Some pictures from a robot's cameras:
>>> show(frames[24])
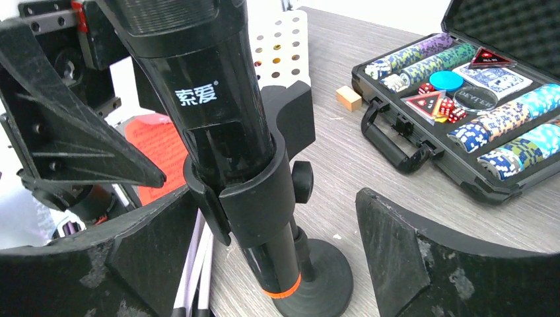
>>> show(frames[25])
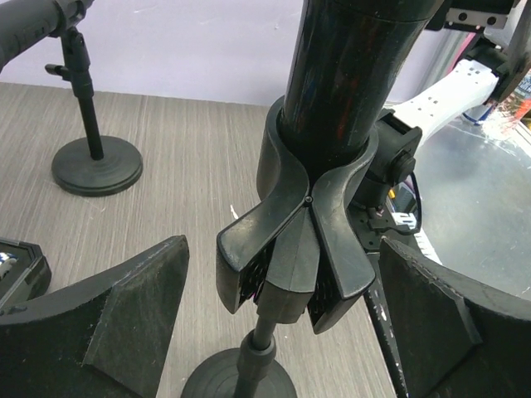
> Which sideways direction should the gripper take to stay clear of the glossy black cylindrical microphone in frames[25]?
Left
